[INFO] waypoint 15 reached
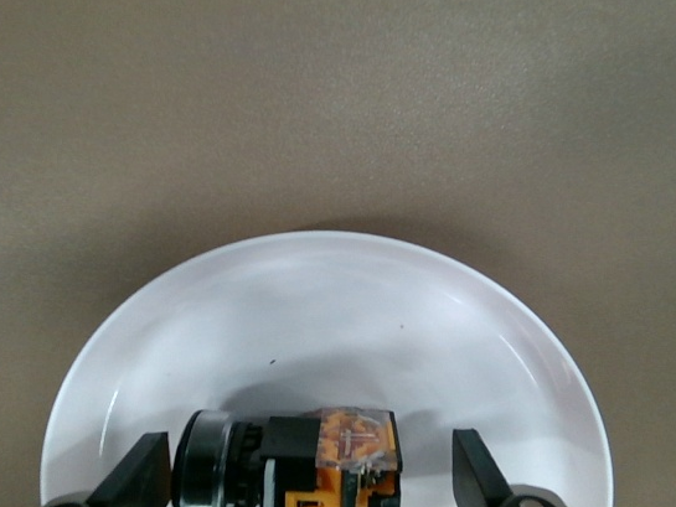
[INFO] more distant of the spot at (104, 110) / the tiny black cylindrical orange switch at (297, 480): The spot at (104, 110).
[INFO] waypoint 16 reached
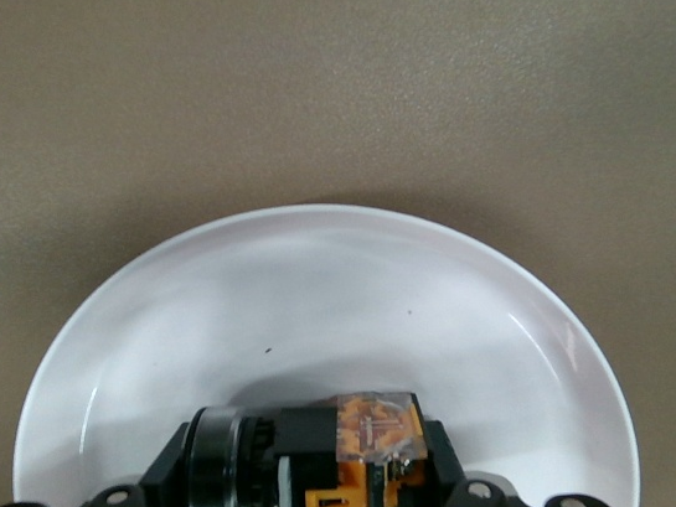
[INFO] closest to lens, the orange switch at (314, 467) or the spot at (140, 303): The orange switch at (314, 467).
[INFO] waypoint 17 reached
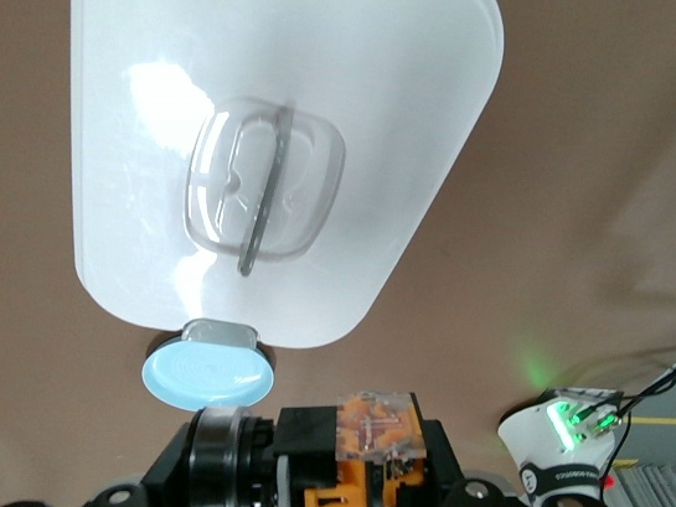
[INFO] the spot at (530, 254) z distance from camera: 60.7 centimetres.
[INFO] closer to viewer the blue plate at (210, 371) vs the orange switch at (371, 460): The orange switch.
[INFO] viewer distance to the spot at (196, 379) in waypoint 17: 72.0 centimetres.
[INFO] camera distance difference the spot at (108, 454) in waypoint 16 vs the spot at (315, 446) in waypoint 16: 3.2 centimetres.
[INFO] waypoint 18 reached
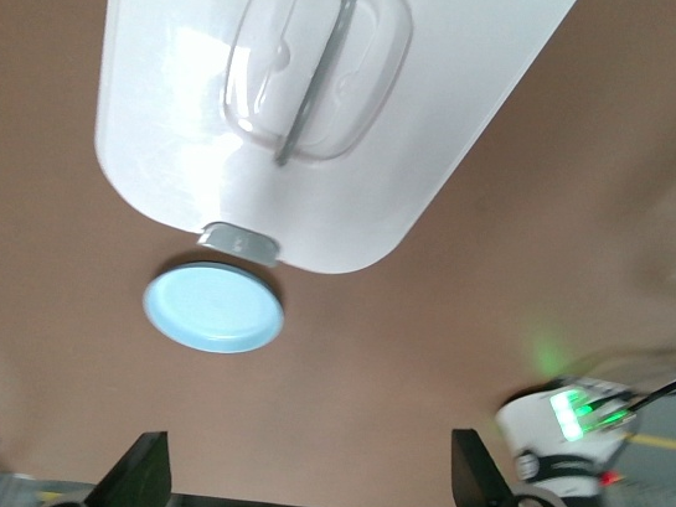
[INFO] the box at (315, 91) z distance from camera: 30.2 centimetres.
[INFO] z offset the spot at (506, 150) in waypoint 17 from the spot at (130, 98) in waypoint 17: 22.8 centimetres.
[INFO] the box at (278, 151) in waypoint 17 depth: 30.7 centimetres.
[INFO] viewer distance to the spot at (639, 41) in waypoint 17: 44.0 centimetres.
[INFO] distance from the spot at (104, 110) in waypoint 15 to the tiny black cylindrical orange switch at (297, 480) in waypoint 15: 12.9 centimetres.
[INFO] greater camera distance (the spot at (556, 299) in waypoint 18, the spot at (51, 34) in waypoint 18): The spot at (556, 299) in waypoint 18.
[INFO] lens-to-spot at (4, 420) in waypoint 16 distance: 16.0 centimetres.
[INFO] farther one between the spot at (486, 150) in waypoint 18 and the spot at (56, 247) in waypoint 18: The spot at (56, 247) in waypoint 18.
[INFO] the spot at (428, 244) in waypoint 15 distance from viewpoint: 16.0 centimetres.
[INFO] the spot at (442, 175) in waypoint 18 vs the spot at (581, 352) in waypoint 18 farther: The spot at (581, 352) in waypoint 18.
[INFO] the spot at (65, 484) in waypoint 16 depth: 15.0 centimetres.
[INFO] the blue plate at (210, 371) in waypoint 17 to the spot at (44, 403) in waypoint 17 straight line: 27.1 centimetres.
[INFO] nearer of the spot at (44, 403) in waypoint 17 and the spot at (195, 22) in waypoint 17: The spot at (195, 22) in waypoint 17.
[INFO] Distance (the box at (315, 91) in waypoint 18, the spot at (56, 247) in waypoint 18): 47.1 centimetres.
